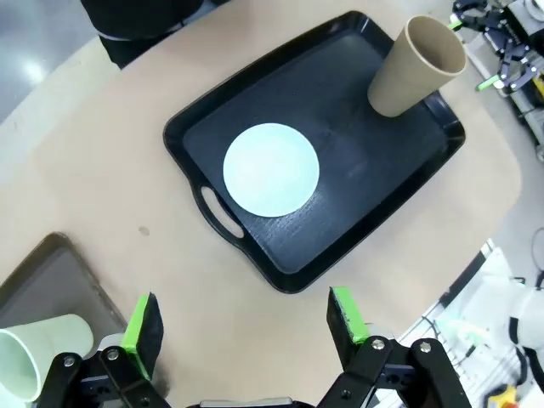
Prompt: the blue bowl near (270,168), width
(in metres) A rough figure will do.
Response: 0.11 metres

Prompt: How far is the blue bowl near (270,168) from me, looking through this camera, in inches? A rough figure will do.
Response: 14 inches

